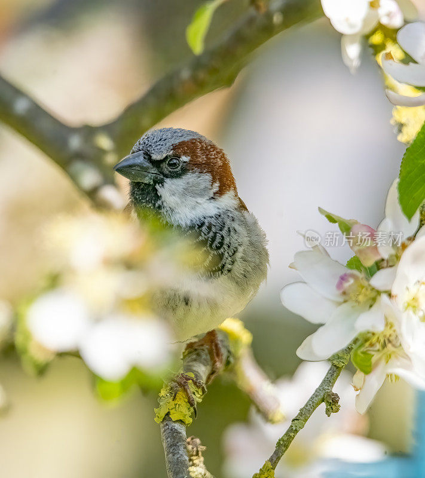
- Say the depth of the house sparrow.
- around 282 millimetres
